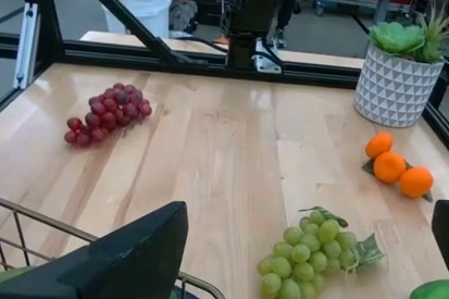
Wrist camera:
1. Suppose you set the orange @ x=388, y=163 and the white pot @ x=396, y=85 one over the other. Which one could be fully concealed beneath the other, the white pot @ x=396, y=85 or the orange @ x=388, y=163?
the orange
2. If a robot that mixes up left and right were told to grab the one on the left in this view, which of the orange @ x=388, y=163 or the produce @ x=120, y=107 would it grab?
the orange
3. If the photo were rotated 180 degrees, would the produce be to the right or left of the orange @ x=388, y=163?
right
